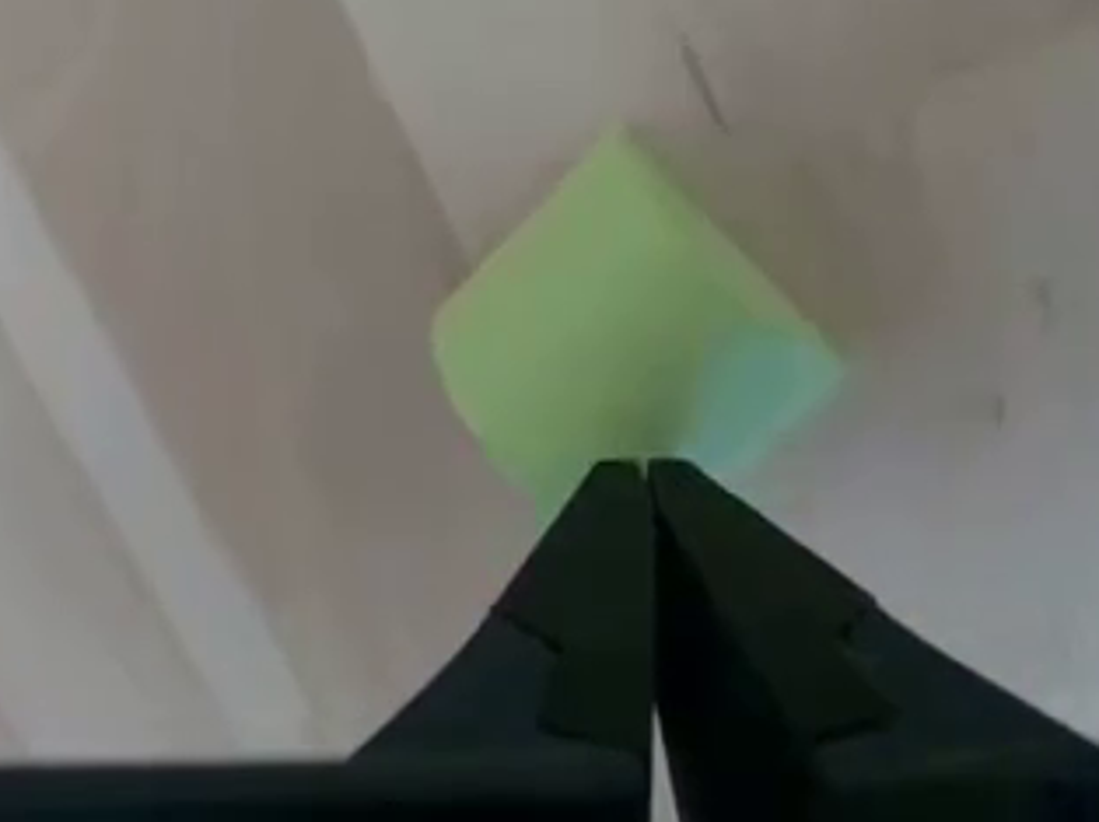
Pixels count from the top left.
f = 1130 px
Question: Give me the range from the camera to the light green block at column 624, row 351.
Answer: Measured from the camera, the light green block at column 624, row 351 is 0.111 meters away.

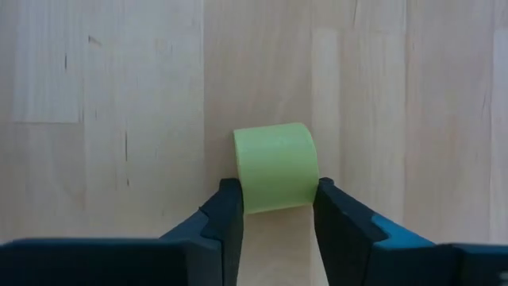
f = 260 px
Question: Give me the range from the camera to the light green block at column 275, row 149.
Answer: Measured from the camera, the light green block at column 275, row 149 is 0.096 meters away.

